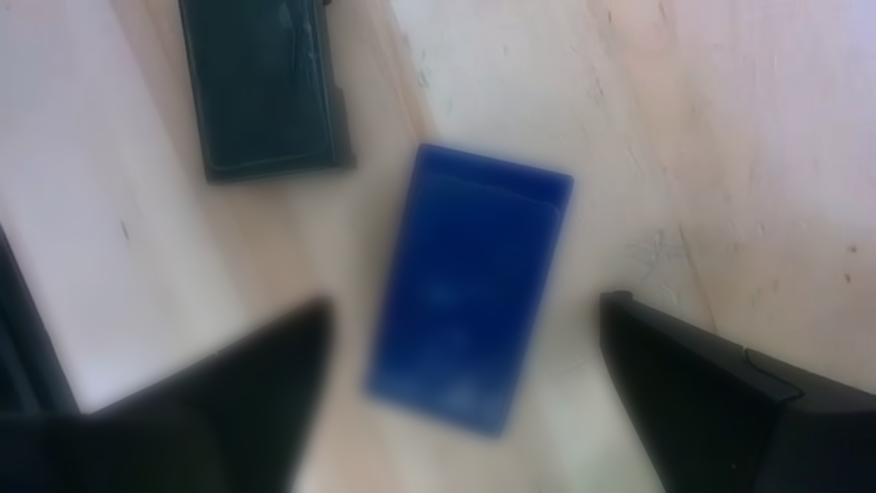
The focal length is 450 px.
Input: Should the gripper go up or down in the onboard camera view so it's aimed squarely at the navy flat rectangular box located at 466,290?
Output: up
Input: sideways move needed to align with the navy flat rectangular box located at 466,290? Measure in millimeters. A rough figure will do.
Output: left by 4
